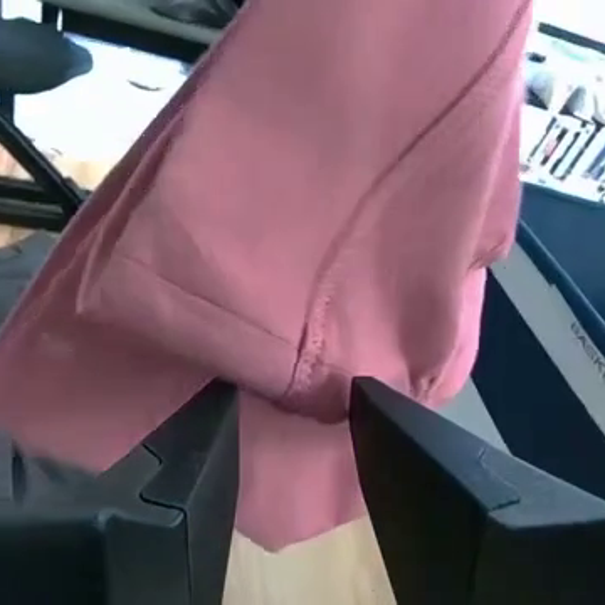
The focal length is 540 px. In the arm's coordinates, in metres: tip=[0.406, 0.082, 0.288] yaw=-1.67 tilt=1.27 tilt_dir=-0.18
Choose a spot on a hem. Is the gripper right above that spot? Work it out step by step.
Hem: pixel (284, 373)
Going straight down, the gripper lands at: (299, 396)
Offset right in the picture ≈ -0.005 m
Offset up in the picture ≈ 0.000 m
Picture right, in the arm's axes = (cos(yaw), sin(yaw)) = (cos(-1.67), sin(-1.67)) = (-0.099, -0.995)
Picture up, in the arm's axes = (-sin(yaw), cos(yaw)) = (0.995, -0.099)
Move = offset right × picture right + offset up × picture up = -0.005 × (-0.099, -0.995) + 0.000 × (0.995, -0.099) = (0.000, 0.005) m
New position = tip + move = (0.406, 0.082) + (0.000, 0.005) = (0.406, 0.087) m
Distance to move = √(0.000² + 0.005²) = 0.005 m
Lined up (within 0.02 m)? 0.005 < 0.02, so yes
